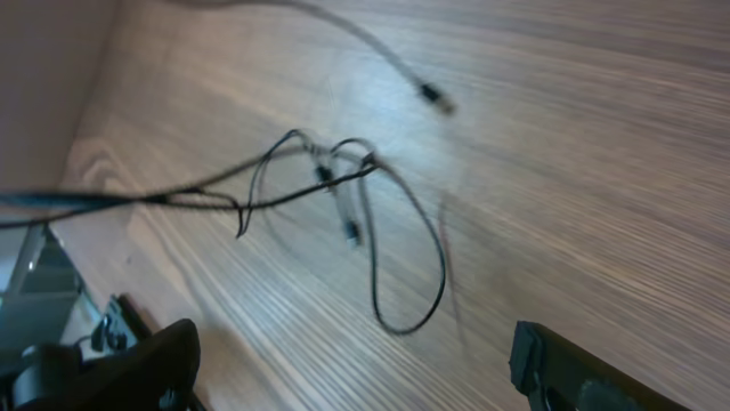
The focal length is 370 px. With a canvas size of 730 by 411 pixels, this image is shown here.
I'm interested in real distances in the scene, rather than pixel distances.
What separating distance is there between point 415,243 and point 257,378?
24.2cm

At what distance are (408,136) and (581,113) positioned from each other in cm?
14.1

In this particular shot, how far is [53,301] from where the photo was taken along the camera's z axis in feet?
7.20

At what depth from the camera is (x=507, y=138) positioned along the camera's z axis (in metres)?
0.30

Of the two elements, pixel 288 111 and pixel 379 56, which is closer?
pixel 379 56

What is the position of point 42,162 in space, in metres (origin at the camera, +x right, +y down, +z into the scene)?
(-0.666, -0.087, 0.765)

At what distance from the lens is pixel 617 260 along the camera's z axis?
248mm

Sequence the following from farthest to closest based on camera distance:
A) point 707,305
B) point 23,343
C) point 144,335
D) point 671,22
1. point 23,343
2. point 144,335
3. point 671,22
4. point 707,305

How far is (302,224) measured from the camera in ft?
1.32

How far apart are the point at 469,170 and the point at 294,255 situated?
20.5 centimetres

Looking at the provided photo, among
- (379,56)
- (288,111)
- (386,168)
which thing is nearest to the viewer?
(386,168)

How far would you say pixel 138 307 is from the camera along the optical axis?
1.831ft

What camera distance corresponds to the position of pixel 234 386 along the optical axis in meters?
0.43

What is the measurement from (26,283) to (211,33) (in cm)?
233.7

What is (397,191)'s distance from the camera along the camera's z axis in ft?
1.14

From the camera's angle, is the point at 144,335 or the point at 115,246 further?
the point at 115,246

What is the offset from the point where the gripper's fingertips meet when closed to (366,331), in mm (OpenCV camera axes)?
(5, 83, 248)

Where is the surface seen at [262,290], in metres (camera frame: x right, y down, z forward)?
(-0.112, 0.098, 0.422)

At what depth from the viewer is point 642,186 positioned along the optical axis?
0.25 meters

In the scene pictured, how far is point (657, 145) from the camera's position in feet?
0.81

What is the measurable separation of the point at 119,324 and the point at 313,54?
0.47 metres

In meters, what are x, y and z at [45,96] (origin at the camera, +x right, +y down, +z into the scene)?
(-0.626, -0.214, 0.724)

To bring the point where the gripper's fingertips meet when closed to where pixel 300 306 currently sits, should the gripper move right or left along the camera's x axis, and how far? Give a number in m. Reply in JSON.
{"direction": "left", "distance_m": 0.064}

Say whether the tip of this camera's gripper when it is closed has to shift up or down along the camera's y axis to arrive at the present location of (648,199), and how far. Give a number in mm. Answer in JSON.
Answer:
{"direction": "up", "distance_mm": 38}

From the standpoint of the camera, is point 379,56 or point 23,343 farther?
point 23,343

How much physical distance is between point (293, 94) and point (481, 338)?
1.083 ft

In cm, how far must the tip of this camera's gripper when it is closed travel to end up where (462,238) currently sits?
22.9
